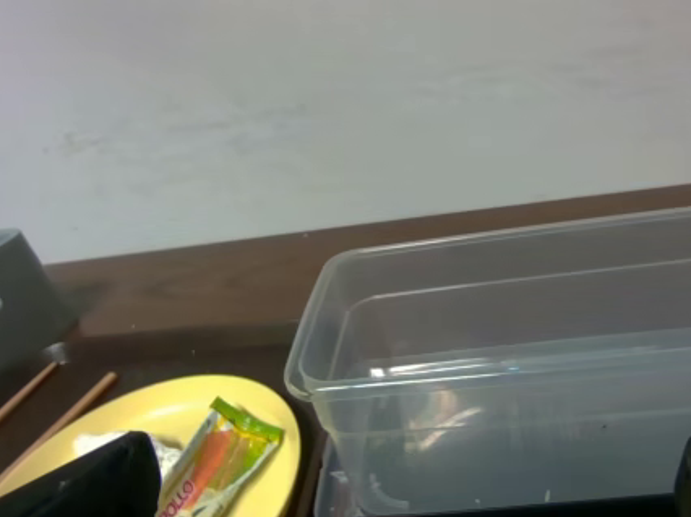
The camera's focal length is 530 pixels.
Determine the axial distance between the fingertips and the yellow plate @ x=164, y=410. 22.5 centimetres
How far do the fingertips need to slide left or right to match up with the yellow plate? 17.4 centimetres left
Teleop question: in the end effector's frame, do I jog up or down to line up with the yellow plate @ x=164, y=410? down
